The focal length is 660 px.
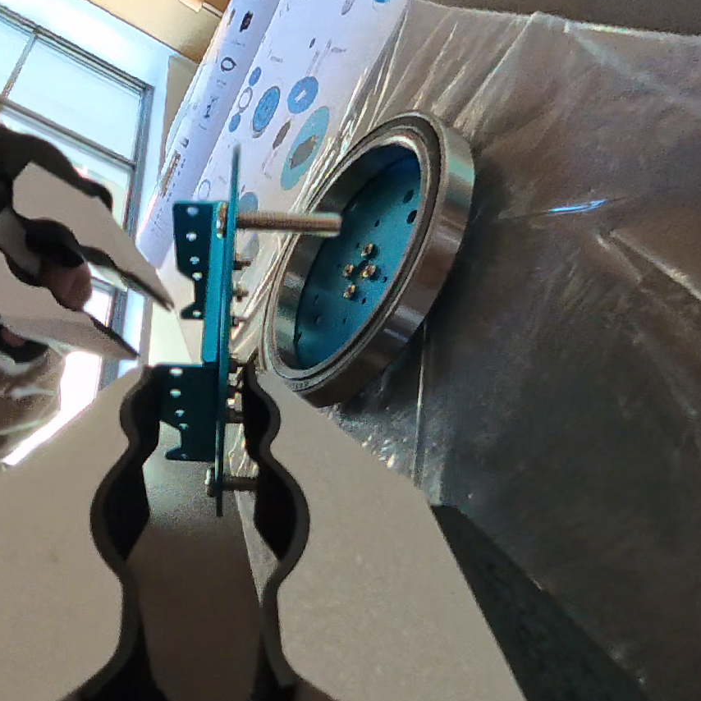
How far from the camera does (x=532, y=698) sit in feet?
0.23

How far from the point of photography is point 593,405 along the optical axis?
0.459ft

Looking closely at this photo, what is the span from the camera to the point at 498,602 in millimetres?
81

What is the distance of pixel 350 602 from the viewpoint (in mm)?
78

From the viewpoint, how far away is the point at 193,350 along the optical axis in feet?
1.19

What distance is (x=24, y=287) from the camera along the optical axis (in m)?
0.28
